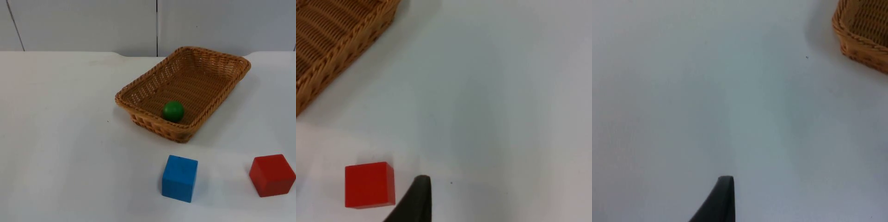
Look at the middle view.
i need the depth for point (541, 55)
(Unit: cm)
44.0 cm
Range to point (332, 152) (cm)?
39.3 cm
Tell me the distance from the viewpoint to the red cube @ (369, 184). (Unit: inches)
12.8 in
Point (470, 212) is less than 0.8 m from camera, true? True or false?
true
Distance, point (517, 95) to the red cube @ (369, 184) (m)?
0.240 m
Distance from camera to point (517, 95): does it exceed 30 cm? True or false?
true
